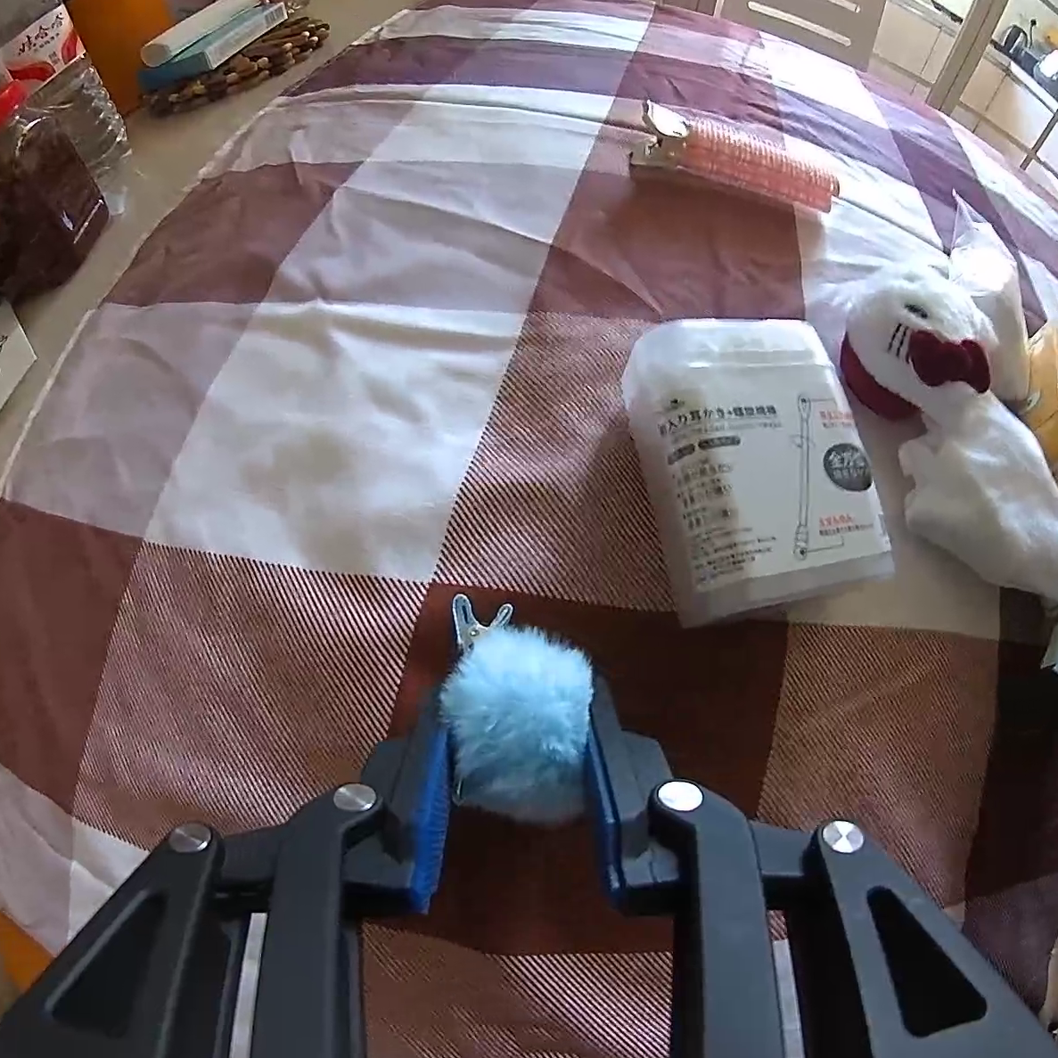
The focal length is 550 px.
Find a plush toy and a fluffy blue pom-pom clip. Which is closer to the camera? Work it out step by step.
Plush toy: at (988, 500), depth ≈ 13.9 cm
Fluffy blue pom-pom clip: at (518, 689), depth ≈ 10.4 cm
Comparison: 10.4 < 13.9
Answer: fluffy blue pom-pom clip
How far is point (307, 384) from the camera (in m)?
0.176
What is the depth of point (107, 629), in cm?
15.1
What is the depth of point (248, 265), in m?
0.191
